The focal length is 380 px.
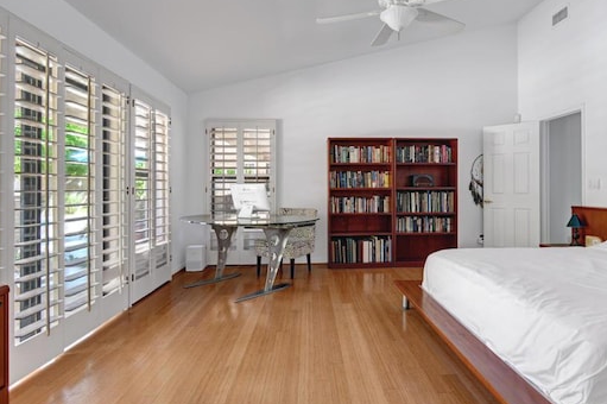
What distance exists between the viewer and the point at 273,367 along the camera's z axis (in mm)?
2406

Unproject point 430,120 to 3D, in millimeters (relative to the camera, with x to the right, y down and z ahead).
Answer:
(1875, -1195, 5500)

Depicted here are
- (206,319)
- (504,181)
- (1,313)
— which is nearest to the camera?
(1,313)

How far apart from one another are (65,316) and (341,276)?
2954mm

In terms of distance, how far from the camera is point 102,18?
9.95 feet

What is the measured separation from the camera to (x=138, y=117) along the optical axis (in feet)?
12.7

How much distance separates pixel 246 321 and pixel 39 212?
1662 mm

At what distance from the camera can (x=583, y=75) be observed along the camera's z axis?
405 cm

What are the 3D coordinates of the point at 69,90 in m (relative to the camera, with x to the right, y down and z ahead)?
(-1.60, -0.77, 2.77)

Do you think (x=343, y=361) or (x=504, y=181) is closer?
(x=343, y=361)

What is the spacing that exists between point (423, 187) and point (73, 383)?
4.51 meters

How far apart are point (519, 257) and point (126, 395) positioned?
2647mm

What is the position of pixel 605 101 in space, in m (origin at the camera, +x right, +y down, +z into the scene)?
(3.13, -1.04, 3.75)

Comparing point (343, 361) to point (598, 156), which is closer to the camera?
point (343, 361)

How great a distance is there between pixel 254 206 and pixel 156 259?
1.21 metres

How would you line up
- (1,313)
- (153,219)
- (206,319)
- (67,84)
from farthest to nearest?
(153,219) > (206,319) > (67,84) > (1,313)

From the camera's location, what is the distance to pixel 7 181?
215 centimetres

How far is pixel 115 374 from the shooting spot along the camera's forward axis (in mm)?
2389

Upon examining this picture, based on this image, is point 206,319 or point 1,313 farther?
point 206,319

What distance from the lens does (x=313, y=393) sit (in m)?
2.08

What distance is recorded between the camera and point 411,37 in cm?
516

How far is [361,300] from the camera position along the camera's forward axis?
3784 millimetres

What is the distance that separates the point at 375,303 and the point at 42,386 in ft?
8.38
